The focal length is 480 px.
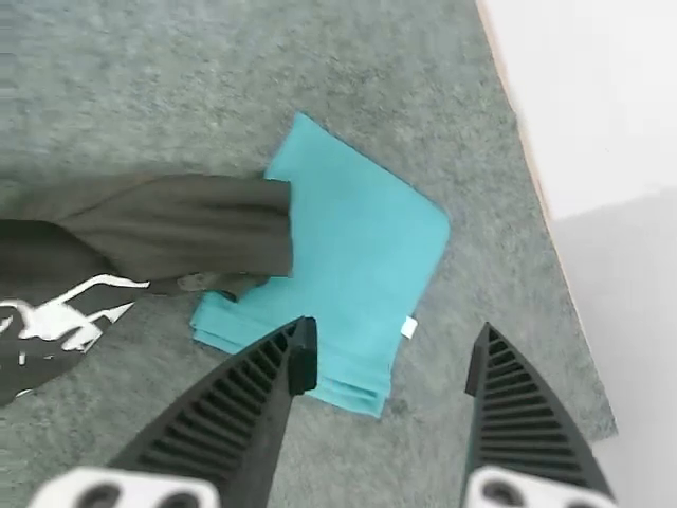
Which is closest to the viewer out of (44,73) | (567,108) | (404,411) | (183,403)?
(183,403)

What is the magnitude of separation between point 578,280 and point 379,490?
10.07 inches

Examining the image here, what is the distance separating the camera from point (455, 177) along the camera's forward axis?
1.328ft

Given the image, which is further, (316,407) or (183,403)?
(316,407)

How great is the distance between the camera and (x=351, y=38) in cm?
38.4

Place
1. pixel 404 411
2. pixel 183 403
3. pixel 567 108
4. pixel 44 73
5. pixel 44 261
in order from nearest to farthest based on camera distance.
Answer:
pixel 183 403
pixel 44 261
pixel 44 73
pixel 404 411
pixel 567 108

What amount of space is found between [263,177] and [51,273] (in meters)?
0.145

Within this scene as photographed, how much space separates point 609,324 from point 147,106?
411 mm

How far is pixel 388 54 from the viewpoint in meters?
0.395

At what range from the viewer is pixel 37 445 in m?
0.271

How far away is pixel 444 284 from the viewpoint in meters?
0.388

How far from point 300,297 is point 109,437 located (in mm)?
141

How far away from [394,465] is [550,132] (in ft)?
1.022

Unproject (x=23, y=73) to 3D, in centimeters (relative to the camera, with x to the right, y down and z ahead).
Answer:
(-20.0, -11.1, 29.2)

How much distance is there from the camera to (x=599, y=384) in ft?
1.440

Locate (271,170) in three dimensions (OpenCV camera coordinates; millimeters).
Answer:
(-55, -59, 335)

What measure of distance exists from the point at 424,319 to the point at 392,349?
0.044 m

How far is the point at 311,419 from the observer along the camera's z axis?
0.334 m

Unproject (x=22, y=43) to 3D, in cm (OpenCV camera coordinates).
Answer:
(-20.2, -13.0, 29.3)

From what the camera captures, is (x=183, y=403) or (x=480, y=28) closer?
(x=183, y=403)

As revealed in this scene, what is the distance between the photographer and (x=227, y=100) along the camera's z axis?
0.339m

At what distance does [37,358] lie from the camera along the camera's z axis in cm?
26.0

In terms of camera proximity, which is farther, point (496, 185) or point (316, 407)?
point (496, 185)
